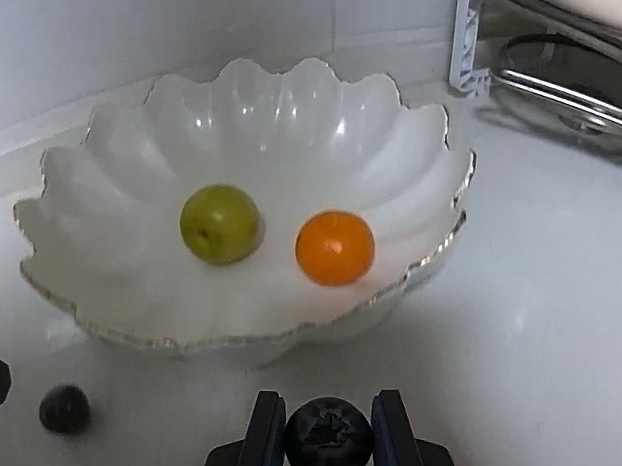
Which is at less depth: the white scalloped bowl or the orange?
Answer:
orange
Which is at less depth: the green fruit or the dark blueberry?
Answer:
dark blueberry
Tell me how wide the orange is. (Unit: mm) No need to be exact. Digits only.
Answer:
46
